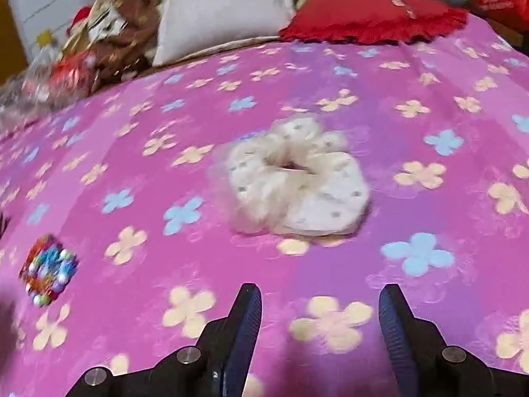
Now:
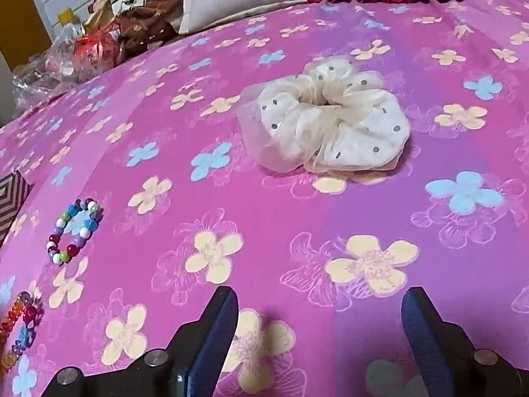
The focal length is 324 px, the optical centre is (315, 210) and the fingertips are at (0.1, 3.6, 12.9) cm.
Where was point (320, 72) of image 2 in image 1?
[287, 131]
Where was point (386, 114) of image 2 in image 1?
[347, 179]
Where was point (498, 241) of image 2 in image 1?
[448, 300]
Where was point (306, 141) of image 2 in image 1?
[272, 204]
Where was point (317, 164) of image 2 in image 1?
[282, 226]
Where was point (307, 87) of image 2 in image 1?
[274, 148]
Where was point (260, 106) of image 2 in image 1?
[229, 168]
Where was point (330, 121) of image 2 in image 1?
[295, 187]
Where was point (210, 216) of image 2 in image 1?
[184, 271]
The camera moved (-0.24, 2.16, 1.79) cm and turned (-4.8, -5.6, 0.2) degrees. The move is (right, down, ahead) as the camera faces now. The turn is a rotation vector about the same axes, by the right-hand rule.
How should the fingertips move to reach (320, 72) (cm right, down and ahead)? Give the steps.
Match in image 1: (287, 131)
Lens distortion: too large to triangulate
Depth: about 24.0 cm
Right of the camera: about 0.5 cm
Down from the camera: about -10.9 cm
Offset = (right, down, depth) - fingertips = (0.5, -10.9, 24.0) - (0.1, 3.6, 12.9) = (0.4, -14.5, 11.1) cm
Would the fingertips close on that exact spot? no
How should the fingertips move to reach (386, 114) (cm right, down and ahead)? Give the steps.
Match in image 1: (347, 179)
Lens distortion: too large to triangulate
Depth: about 19.9 cm
Right of the camera: about 4.6 cm
Down from the camera: about -6.2 cm
Offset = (right, down, depth) - fingertips = (4.6, -6.2, 19.9) - (0.1, 3.6, 12.9) = (4.5, -9.8, 7.0) cm
Would the fingertips close on that exact spot? no
